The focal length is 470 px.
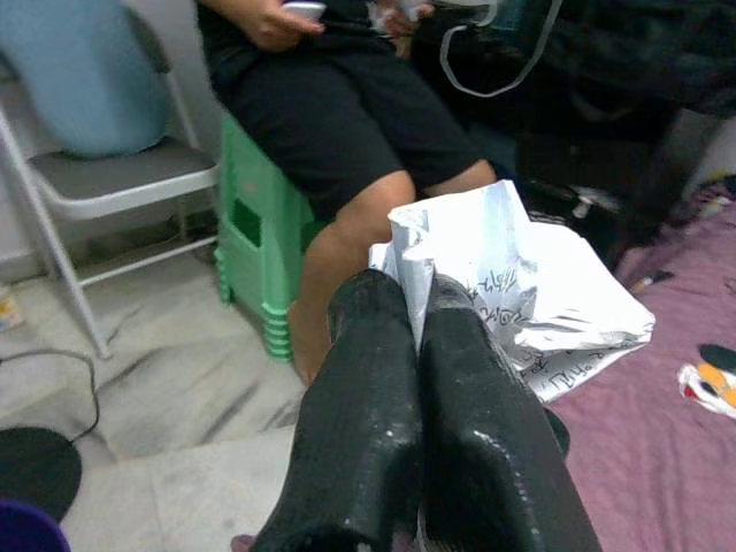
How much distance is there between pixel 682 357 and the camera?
628 mm

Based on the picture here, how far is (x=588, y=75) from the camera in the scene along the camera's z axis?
883 mm

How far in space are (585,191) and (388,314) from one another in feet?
3.522

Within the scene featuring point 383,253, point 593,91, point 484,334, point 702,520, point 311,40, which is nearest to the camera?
point 484,334

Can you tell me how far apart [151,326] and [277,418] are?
40.7 centimetres

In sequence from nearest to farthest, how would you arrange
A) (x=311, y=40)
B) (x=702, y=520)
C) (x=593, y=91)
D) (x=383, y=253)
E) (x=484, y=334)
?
(x=484, y=334) < (x=383, y=253) < (x=702, y=520) < (x=311, y=40) < (x=593, y=91)

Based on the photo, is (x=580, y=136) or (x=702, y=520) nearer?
(x=702, y=520)

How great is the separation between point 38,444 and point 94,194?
472 mm

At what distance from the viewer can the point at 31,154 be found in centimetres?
102.7

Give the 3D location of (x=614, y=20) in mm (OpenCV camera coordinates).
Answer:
(442, -453, 835)

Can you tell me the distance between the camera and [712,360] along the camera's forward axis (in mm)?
625

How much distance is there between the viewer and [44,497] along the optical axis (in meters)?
0.796

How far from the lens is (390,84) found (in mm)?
855

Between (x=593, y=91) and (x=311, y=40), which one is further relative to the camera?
(x=593, y=91)

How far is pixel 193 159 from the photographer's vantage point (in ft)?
3.478

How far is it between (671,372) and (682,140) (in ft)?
1.860

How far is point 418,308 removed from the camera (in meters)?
0.074

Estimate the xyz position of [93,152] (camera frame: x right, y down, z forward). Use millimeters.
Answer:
(-597, -263, 1019)

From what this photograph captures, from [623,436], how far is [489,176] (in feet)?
1.728

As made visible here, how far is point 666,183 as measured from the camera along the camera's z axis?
40.16 inches

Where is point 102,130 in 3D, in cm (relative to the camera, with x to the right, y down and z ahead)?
(-57.0, -30.7, 100.6)

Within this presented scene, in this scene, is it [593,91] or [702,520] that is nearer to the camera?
[702,520]

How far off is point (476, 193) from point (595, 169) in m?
1.003
